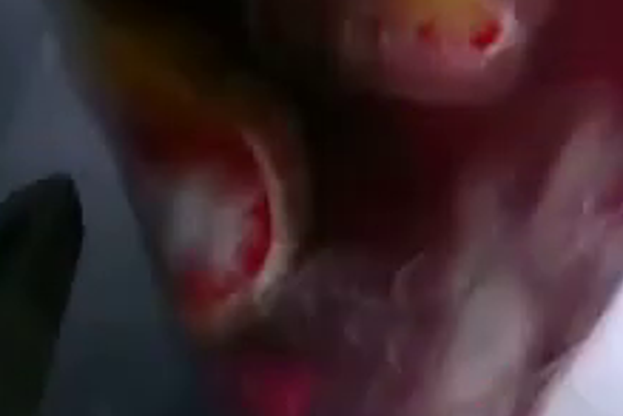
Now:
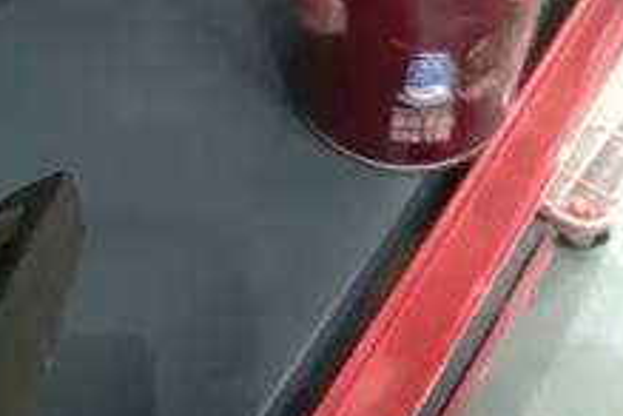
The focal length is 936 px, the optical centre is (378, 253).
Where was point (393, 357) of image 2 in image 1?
out of view
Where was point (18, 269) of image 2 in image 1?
on the gripper
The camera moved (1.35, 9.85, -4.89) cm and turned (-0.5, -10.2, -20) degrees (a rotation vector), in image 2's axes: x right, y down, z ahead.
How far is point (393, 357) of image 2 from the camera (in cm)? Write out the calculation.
Match in image 1: out of view, so can't triangulate
Depth by eye ≈ 24.7 cm
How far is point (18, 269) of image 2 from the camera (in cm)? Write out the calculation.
Match in image 1: it moves with the camera, so can't triangulate
Depth by eye ≈ 10.4 cm
